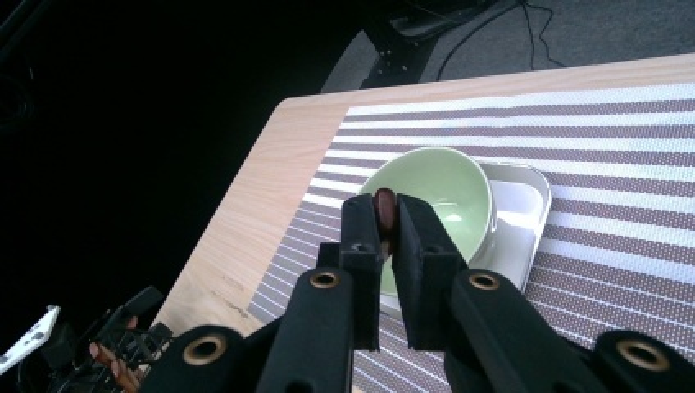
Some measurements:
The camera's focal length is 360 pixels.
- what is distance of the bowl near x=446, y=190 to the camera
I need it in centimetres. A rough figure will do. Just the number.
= 30
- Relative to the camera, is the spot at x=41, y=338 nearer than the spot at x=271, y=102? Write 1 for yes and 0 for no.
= 1
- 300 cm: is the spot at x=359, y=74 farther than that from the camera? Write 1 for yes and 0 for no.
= 0
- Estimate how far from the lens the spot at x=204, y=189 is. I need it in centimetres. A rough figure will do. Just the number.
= 121
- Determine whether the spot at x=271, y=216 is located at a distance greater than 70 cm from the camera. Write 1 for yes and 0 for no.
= 0
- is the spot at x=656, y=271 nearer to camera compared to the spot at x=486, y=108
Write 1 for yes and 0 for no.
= 1
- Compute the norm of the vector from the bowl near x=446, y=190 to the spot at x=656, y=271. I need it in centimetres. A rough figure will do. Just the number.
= 14
